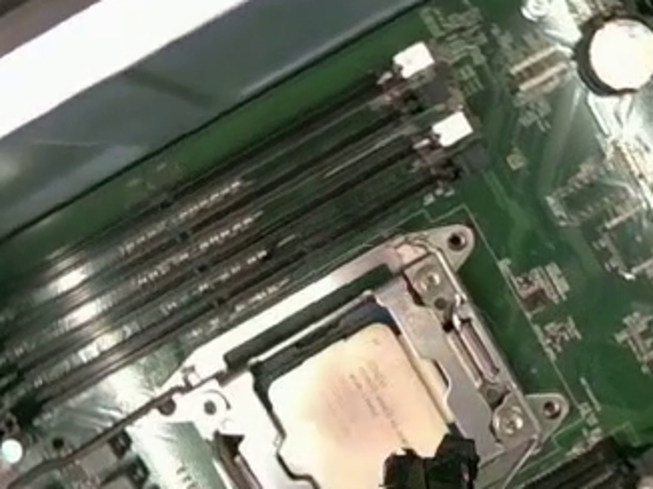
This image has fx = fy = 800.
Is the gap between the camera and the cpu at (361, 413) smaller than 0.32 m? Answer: yes
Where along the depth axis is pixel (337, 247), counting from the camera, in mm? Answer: It's about 225 mm away.
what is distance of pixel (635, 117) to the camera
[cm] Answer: I'd estimate 22.2 cm.
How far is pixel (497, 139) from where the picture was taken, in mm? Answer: Roughly 223 mm from the viewpoint.
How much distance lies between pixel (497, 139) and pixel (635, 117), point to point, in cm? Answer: They're about 4.1 cm apart.
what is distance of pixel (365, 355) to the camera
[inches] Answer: 8.7 in, roughly.
